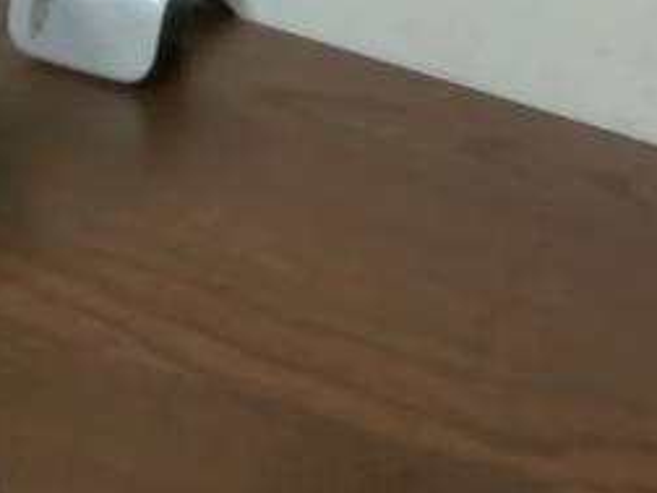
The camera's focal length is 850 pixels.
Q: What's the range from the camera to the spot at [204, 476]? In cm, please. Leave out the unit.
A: 30
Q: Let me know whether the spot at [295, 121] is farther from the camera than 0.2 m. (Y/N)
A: Y.
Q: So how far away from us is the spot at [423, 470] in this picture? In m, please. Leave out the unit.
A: 0.32
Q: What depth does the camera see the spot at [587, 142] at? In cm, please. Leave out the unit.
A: 57
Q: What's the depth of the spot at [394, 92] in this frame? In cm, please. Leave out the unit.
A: 57
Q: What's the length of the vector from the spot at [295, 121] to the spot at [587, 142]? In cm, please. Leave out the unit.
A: 21
